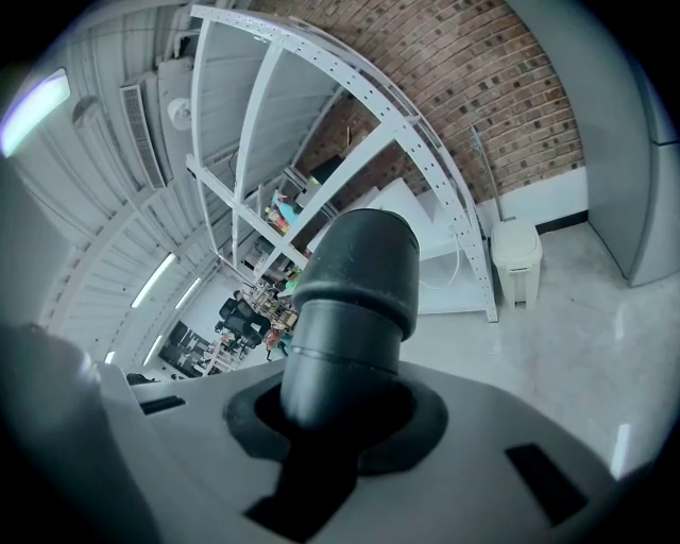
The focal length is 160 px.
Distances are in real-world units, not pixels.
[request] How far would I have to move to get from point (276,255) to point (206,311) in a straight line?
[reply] approximately 5.5 metres
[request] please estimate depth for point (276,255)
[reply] approximately 1.3 metres
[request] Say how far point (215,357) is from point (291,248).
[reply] approximately 3.9 metres
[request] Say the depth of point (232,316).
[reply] approximately 2.1 metres
